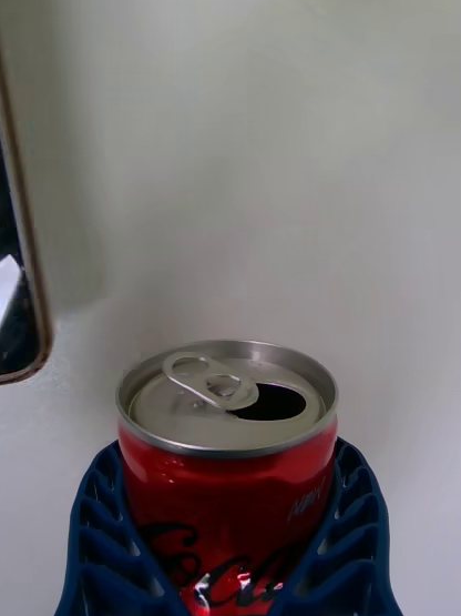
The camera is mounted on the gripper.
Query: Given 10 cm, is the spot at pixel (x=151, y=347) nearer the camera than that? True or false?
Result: false
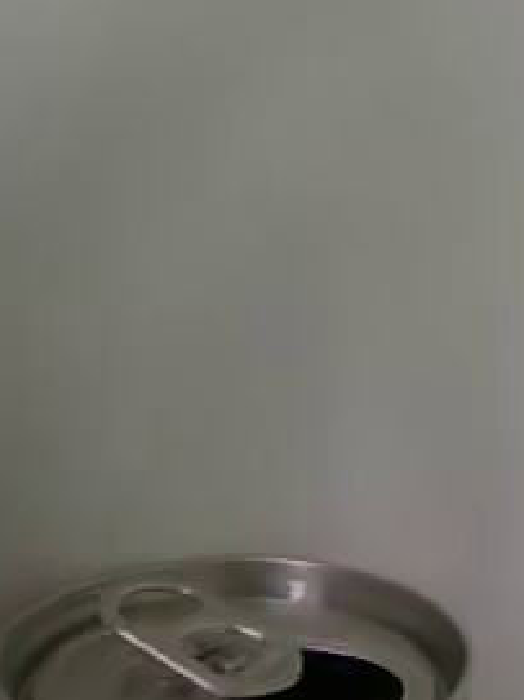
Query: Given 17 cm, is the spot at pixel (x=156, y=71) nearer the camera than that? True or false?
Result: true
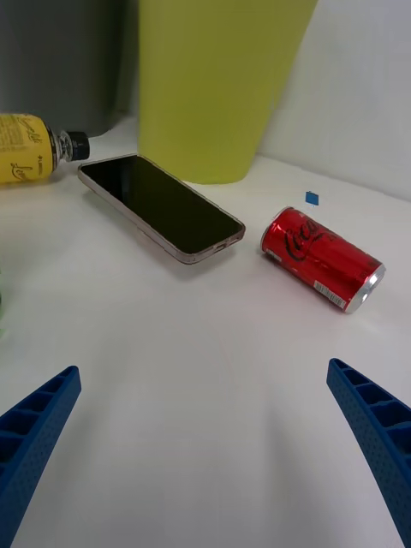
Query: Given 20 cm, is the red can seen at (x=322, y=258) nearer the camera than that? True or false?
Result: false
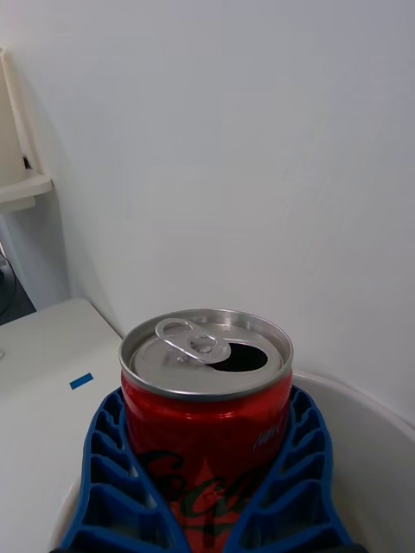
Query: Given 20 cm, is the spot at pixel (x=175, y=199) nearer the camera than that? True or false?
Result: false
